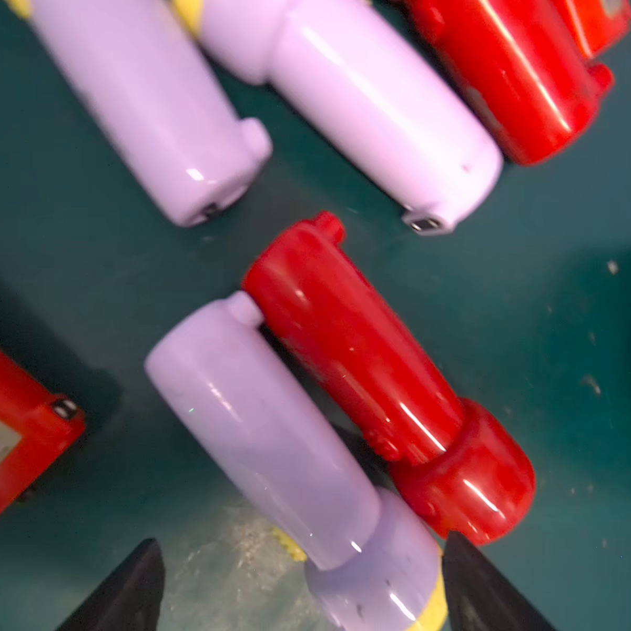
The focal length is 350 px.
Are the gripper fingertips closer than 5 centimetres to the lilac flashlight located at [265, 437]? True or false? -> True.
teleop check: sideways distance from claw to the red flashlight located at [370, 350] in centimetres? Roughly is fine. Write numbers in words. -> Right: two centimetres.
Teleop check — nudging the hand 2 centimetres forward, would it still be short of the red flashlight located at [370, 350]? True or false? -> True.
